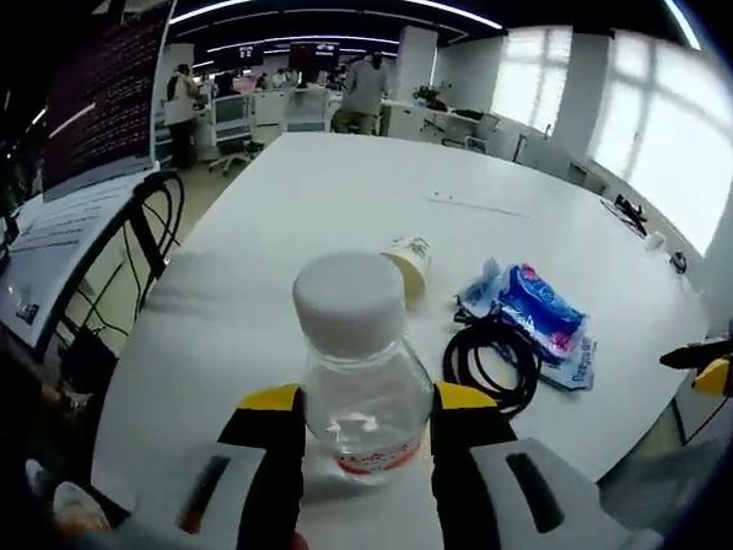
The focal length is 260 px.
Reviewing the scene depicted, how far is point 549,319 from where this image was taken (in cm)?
27.0

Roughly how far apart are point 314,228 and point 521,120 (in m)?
4.267

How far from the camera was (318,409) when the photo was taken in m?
0.084

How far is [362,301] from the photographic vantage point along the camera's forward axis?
0.063 metres

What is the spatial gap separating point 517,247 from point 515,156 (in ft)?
10.699

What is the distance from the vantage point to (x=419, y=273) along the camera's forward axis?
0.261 m

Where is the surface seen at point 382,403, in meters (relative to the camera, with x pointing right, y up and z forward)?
(0.005, -0.042, 0.077)

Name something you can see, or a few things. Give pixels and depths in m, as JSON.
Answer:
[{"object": "bottle", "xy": [357, 379], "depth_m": 0.073}, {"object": "table", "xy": [337, 214], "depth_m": 0.449}]

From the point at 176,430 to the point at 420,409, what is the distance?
22.9 centimetres

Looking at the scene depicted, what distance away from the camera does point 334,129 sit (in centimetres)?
269.4

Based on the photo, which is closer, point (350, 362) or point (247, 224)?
point (350, 362)

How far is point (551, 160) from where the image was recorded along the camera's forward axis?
143.6 cm

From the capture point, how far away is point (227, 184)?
2276 millimetres

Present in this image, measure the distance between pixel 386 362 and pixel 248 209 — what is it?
45.7cm

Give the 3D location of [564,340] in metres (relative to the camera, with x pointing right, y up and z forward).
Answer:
(0.255, -0.086, 0.255)

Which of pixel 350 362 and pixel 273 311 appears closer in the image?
pixel 350 362

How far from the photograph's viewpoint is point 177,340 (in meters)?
0.227

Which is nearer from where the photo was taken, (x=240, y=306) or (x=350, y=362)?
(x=350, y=362)
